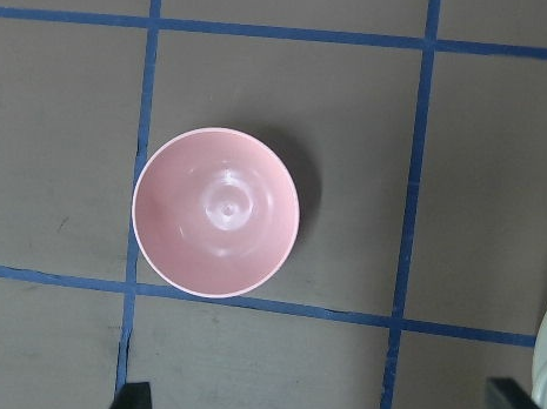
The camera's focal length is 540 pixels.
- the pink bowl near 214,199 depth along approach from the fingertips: 31.8 cm.
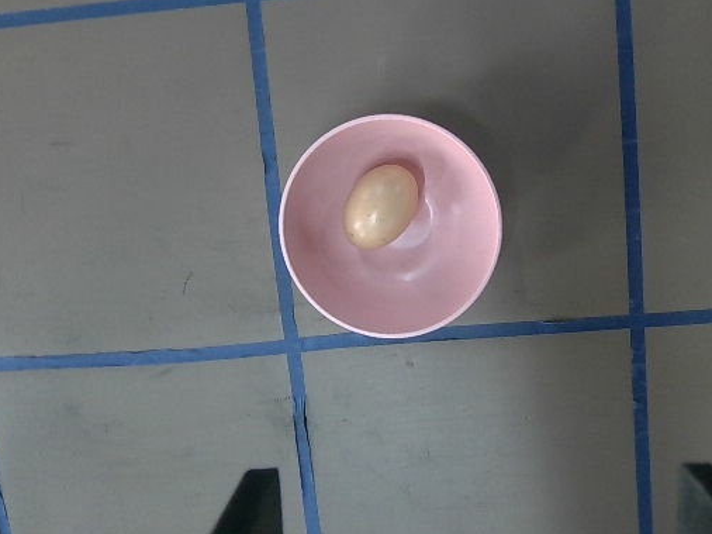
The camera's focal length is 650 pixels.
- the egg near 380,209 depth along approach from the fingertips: 25.7 cm.
